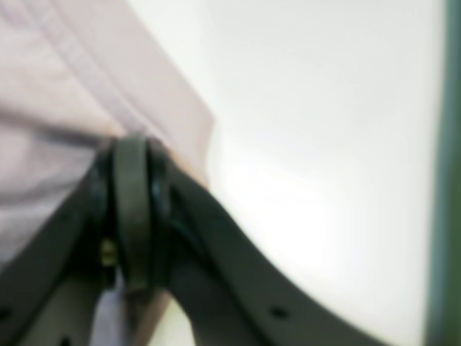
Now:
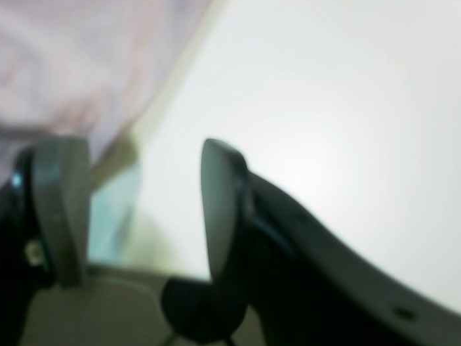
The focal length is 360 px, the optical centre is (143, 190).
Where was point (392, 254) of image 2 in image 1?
out of view
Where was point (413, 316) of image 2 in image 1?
on the gripper
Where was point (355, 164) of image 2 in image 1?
out of view
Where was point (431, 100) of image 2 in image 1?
out of view
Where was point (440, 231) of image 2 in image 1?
out of view
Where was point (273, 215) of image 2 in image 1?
on the gripper
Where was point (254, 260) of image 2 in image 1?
on the gripper
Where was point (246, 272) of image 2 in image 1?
on the gripper
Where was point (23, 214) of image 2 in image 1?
on the gripper
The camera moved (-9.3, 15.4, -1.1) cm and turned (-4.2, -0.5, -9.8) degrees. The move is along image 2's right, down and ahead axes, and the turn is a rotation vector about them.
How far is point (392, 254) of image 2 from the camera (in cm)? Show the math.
Match in image 1: out of view, so can't triangulate
Depth by eye ≈ 17.3 cm
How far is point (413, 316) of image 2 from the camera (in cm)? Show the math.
Match in image 1: it moves with the camera, so can't triangulate
Depth by eye ≈ 5.3 cm
